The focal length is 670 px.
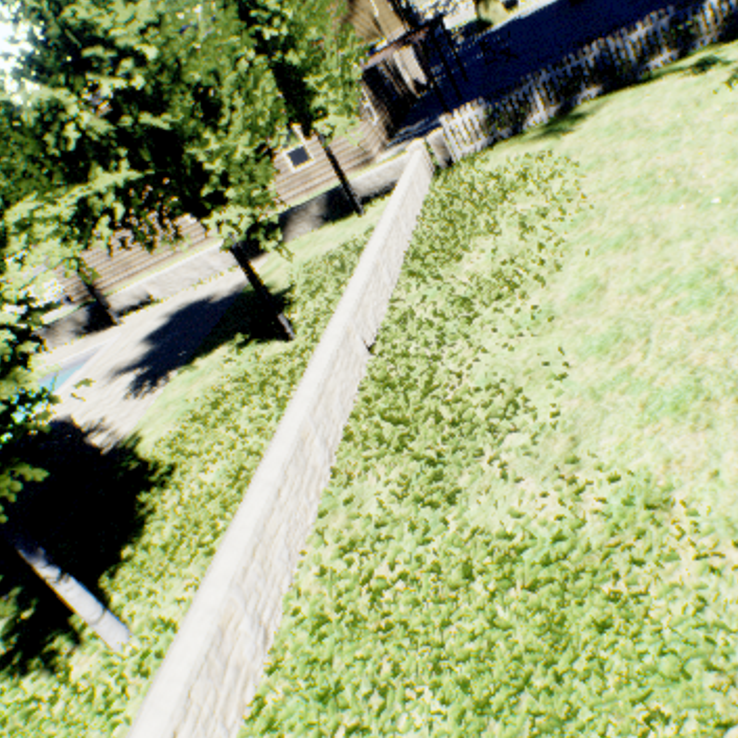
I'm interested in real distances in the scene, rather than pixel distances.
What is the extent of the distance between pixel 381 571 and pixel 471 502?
1051 mm

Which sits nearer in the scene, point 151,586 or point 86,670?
point 86,670

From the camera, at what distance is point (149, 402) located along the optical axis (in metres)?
14.0

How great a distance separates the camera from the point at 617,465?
19.0ft

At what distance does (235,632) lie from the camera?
19.3 ft

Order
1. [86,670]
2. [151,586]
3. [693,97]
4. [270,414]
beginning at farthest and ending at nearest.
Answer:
[693,97], [270,414], [151,586], [86,670]

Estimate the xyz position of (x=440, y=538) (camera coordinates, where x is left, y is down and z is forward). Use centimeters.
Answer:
(-67, 156, 623)

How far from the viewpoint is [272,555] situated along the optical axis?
6652 mm

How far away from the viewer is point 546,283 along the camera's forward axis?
943cm

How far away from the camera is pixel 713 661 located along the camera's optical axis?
4.04 m

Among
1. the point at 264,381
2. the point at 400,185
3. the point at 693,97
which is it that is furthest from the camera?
the point at 400,185

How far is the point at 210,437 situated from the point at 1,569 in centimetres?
334

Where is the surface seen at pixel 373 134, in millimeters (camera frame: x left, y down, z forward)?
(-213, -9081, 25532)

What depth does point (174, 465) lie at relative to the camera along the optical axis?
10.5 metres

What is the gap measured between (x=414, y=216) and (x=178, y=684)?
11944 mm

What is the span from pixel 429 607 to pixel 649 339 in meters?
3.74

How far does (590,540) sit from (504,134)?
14.8 m

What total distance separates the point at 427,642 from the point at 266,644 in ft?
5.42

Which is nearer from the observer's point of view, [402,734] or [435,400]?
[402,734]

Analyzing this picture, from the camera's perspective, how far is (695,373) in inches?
246

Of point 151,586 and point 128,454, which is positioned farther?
point 128,454

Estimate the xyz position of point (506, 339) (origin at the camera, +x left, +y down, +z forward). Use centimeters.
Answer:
(-183, -39, 866)

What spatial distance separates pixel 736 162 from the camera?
9.56 m
